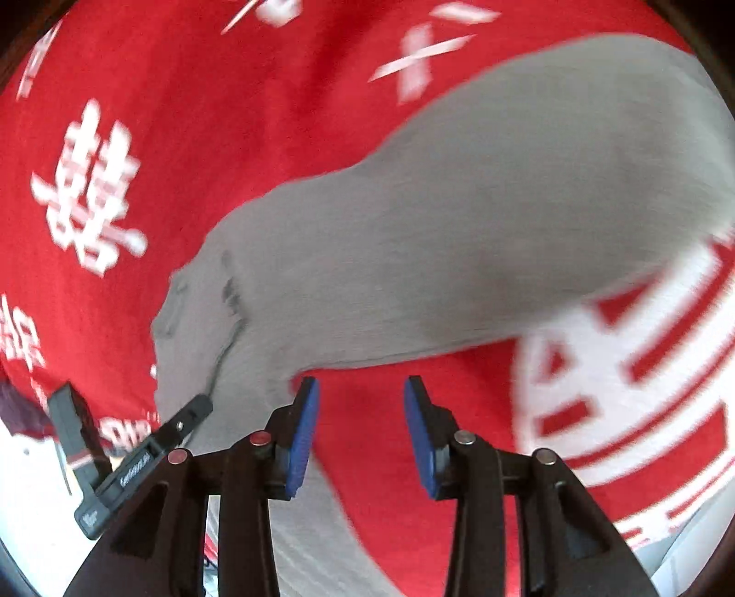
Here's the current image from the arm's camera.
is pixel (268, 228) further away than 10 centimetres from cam Yep.
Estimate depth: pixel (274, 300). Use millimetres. 204 millimetres.
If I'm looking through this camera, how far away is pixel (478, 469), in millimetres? 63 millimetres.
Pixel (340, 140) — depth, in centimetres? 19.5 centimetres.
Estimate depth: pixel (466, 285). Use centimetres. 14.0 centimetres.
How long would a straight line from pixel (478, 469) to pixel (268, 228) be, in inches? 8.7 inches.
